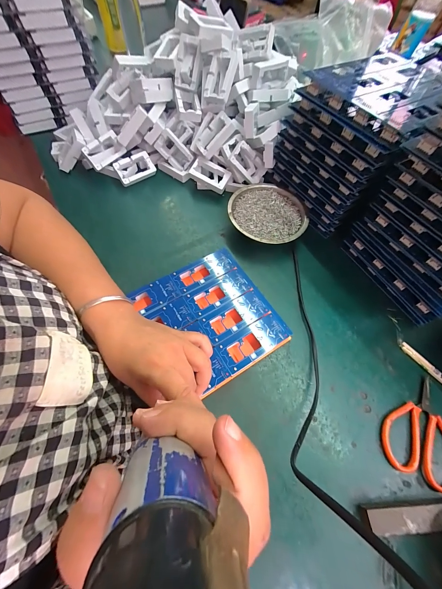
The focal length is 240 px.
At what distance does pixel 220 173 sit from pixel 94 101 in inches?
10.38

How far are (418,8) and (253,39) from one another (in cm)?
53.3

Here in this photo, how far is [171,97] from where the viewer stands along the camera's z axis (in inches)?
17.20

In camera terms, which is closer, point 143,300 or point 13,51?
point 143,300

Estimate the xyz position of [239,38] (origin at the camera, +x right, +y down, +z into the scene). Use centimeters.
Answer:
(3.2, -44.0, 39.7)

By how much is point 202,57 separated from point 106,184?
0.286m

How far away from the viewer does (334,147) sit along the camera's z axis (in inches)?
12.57

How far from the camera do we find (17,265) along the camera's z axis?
0.700 ft

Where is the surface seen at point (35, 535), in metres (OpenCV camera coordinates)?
(-0.109, 0.141, 0.139)

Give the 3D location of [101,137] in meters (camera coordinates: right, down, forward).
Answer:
(-0.219, -0.290, 0.427)

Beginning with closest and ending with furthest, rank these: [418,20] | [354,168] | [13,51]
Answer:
[354,168], [13,51], [418,20]

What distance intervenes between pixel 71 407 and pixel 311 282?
0.330 m

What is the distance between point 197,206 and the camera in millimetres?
434

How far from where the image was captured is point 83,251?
285 millimetres

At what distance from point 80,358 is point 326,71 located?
469 mm

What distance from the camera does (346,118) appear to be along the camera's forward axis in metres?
0.294

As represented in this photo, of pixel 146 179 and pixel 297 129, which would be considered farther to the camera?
pixel 146 179

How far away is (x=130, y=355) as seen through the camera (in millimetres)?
225

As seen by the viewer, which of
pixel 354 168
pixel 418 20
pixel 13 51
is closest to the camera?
pixel 354 168

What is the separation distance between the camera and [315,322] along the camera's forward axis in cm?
33.9

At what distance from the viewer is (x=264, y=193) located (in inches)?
15.98

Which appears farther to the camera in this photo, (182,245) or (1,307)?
(182,245)

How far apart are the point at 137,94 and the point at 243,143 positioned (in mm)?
207
